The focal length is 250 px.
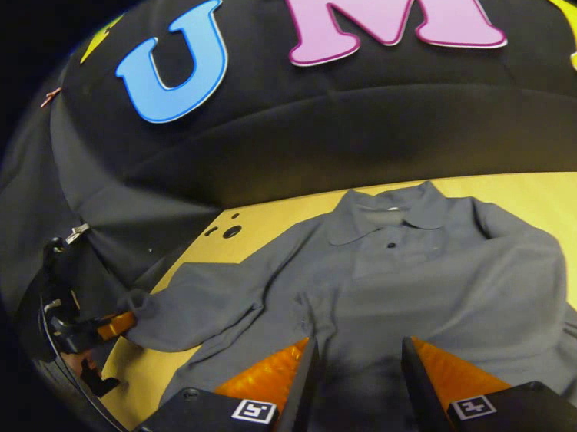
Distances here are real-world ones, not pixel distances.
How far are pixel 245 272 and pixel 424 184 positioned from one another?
15.20 inches

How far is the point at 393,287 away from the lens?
0.873 ft

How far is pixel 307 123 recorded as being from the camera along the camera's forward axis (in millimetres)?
447

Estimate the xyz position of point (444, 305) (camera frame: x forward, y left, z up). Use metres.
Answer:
(0.203, -0.159, -0.107)

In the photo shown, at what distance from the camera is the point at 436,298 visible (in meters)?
0.22

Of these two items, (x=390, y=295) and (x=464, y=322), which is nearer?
(x=464, y=322)

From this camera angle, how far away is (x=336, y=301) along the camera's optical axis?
0.28 meters

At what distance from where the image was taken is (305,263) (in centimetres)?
40.3

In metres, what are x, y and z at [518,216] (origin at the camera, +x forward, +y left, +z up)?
(0.268, -0.362, 0.011)

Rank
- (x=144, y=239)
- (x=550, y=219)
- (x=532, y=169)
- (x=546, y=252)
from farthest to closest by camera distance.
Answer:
(x=144, y=239)
(x=532, y=169)
(x=550, y=219)
(x=546, y=252)

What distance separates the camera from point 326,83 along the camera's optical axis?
36.9 centimetres

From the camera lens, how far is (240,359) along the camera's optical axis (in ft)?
0.85

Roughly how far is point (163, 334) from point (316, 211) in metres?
0.42

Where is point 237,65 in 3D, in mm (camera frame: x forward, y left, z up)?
(377, 120, 319)

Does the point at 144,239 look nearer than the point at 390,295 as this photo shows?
No

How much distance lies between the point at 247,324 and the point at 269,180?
15.67 inches

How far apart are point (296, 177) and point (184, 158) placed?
30.7 cm

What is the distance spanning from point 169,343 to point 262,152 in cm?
45.8

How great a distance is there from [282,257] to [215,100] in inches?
15.08

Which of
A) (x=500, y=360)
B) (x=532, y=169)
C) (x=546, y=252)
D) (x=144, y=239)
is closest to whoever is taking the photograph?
(x=500, y=360)

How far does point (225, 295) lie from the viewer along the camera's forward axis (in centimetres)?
35.9

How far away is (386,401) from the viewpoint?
143 millimetres

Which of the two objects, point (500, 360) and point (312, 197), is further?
point (312, 197)
